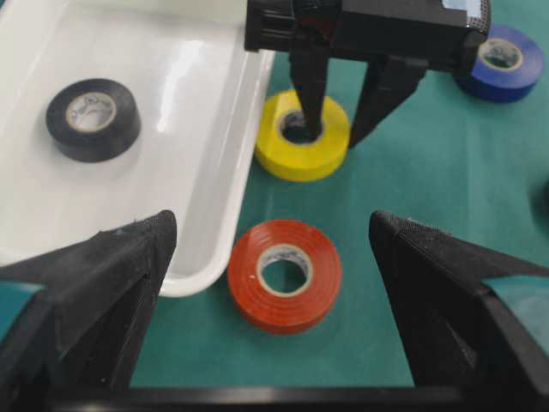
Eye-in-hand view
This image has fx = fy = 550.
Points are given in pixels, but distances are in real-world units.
Question: The point at [50, 275] and the point at [391, 265]: distance?
Answer: 0.085 meters.

Question: How far away does the point at [158, 209] sit from the point where this was shot?
Answer: 0.392 meters.

Question: What depth does the camera see the point at [386, 330] at?
Answer: 0.351 meters.

Question: How much extra depth does the point at [391, 265] have over the point at [50, 275]?
Answer: 0.041 meters.

Question: what depth is the point at [316, 133] at
Answer: 0.400 meters.

Question: From the camera, how far is the point at [500, 261]?
Answer: 0.114 meters.

Question: Distance between the point at [500, 261] and the point at [386, 330] please
Answer: 0.250 meters.

Question: How far away does the point at [295, 57] sit from the point where this was shot?
Answer: 0.328 meters.

